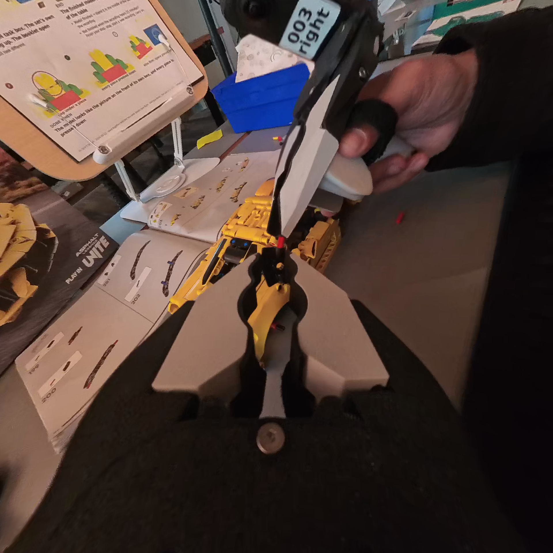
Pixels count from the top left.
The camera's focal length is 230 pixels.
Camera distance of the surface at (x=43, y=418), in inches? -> around 9.5 in
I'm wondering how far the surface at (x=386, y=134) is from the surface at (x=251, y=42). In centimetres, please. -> around 62.4 cm
